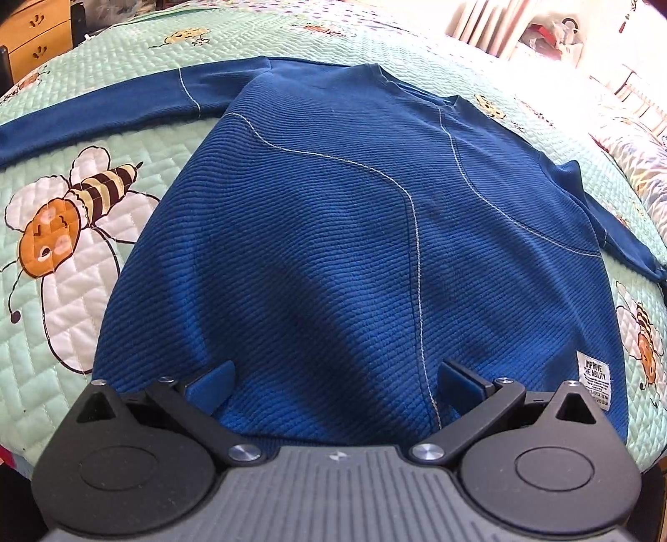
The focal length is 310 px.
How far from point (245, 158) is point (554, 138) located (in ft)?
2.261

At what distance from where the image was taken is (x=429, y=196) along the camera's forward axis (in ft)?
0.754

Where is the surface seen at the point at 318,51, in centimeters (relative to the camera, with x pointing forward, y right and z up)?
(40.8, -3.2, 39.4)

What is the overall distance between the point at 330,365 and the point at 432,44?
3.524 ft

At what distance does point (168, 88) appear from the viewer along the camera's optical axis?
254 millimetres

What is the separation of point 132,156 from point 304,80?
0.212 meters

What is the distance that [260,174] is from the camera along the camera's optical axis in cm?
19.7

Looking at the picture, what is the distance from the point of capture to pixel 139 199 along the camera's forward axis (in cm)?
17.4

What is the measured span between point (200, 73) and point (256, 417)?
0.377 m

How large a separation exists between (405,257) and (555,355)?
0.427 ft

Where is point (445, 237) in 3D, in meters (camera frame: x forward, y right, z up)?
(0.211, 0.077, 0.036)

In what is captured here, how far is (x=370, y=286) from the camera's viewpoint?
0.559ft

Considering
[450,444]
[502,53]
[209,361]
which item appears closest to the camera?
[450,444]

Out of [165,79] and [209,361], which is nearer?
[209,361]

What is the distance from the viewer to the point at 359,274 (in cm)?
17.4

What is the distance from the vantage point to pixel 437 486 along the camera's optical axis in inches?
1.92

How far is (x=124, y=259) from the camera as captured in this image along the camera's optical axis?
148mm

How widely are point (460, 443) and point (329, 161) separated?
0.210 metres

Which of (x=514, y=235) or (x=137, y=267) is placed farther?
(x=514, y=235)

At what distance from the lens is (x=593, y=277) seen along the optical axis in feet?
0.793

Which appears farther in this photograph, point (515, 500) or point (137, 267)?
point (137, 267)

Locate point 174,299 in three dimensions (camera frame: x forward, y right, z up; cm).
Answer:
(13.4, -7.8, -0.5)

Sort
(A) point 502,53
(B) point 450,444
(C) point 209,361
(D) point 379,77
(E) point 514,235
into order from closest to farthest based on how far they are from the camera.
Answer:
1. (B) point 450,444
2. (C) point 209,361
3. (E) point 514,235
4. (D) point 379,77
5. (A) point 502,53
